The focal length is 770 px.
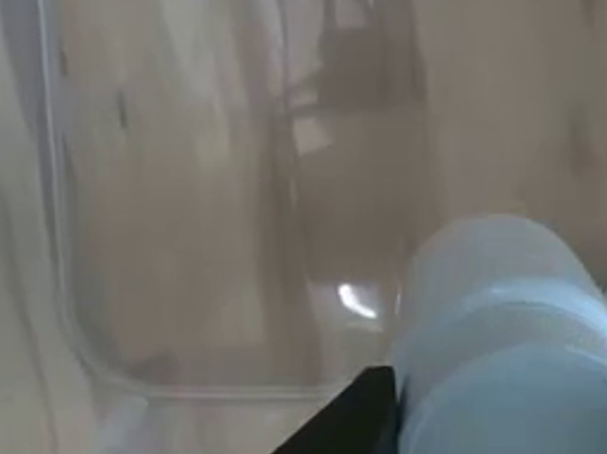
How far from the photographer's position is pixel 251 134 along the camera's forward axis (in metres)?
0.181

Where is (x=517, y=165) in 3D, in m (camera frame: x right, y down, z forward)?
(0.050, -0.015, 0.175)

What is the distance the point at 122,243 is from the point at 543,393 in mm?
120

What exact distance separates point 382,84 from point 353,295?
4.9 cm

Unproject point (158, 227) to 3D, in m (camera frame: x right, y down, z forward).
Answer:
(-0.032, 0.000, 0.186)

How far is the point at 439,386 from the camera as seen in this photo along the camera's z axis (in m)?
0.093

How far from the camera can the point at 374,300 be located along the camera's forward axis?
0.183 m

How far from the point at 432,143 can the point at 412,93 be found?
1.2cm

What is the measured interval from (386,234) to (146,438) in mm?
77

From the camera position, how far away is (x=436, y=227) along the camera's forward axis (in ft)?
0.587

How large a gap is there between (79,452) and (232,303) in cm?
5.3

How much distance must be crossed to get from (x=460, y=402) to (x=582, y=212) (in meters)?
0.097

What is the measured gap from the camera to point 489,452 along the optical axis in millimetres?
93

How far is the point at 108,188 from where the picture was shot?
7.33 inches

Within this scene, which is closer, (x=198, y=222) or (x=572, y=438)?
(x=572, y=438)

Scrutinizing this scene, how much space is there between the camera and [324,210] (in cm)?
18.1

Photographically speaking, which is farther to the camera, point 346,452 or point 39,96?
point 39,96

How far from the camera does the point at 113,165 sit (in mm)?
185

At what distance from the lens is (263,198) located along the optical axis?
0.599 feet

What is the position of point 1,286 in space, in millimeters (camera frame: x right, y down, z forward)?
(-67, 14, 193)
